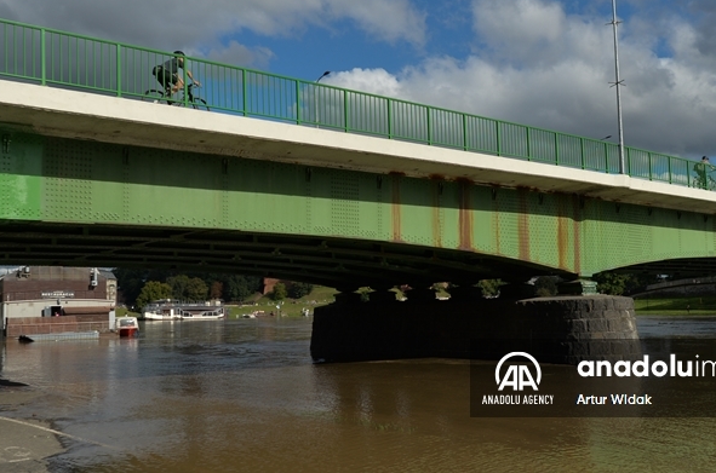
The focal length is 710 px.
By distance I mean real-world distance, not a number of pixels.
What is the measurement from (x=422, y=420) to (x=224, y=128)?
7195 mm

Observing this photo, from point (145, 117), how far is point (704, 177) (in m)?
20.1

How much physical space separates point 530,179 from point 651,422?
8400mm

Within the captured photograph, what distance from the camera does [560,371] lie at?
21.4 metres

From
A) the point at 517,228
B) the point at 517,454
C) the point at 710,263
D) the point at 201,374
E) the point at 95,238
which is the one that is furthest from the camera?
the point at 710,263

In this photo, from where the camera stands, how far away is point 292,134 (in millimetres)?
15133

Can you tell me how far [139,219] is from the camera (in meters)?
14.4

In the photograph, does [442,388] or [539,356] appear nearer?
[442,388]

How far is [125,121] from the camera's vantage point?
13.0 m

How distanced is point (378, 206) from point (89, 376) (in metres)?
13.5

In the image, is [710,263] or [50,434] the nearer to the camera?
[50,434]

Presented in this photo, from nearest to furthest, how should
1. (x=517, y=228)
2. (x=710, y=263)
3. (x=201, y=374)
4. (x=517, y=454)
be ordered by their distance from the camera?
(x=517, y=454) < (x=517, y=228) < (x=201, y=374) < (x=710, y=263)

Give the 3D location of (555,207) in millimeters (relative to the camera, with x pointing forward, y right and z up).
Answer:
(22353, 6280, 917)

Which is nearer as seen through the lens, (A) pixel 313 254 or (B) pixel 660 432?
(B) pixel 660 432

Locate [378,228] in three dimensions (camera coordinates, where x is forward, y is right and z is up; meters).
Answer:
(18.16, 0.54, 0.21)

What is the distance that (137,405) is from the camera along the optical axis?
1741cm

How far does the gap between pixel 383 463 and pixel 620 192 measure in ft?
49.2

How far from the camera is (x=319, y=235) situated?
1705 centimetres

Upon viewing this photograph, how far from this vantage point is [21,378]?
81.3 ft

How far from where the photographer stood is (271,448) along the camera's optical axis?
12042 millimetres

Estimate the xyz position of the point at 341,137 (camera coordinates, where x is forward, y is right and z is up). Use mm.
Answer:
(15818, -369, 2202)

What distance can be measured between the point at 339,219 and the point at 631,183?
10.0m

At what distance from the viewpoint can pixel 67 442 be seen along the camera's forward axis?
40.4ft
